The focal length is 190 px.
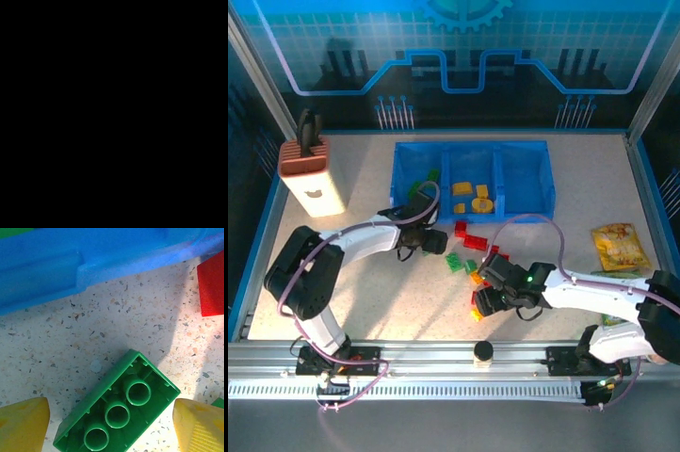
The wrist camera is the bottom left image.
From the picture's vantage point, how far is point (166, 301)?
0.12m

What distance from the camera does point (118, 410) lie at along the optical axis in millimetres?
107

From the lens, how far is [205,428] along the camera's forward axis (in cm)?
6.4

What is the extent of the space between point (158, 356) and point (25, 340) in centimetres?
8.2

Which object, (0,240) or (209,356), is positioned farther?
(209,356)

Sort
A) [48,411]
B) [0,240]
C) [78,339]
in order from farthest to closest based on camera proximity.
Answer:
[78,339], [48,411], [0,240]

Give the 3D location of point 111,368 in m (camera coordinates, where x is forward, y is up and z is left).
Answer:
(0.117, -0.018, 0.000)

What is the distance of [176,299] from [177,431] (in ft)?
0.25

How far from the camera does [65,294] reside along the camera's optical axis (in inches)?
3.51

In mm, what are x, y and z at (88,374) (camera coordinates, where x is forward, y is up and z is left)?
(116, -21, 14)

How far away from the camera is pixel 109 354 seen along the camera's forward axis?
11.7 cm

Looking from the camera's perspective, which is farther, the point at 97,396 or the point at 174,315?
the point at 174,315

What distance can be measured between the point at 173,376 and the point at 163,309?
0.142ft

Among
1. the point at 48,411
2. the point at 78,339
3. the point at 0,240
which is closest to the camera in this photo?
the point at 0,240

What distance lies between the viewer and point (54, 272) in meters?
0.06

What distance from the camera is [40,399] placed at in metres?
0.09

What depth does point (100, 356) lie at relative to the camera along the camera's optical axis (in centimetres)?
11.6

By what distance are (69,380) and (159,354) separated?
59 mm

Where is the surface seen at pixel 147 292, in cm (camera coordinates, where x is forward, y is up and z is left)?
(11.7, 3.0, -2.2)

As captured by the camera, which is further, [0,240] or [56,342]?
[56,342]

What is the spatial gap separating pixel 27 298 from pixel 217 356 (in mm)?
119

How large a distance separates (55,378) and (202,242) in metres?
0.10

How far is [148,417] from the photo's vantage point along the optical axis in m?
0.10
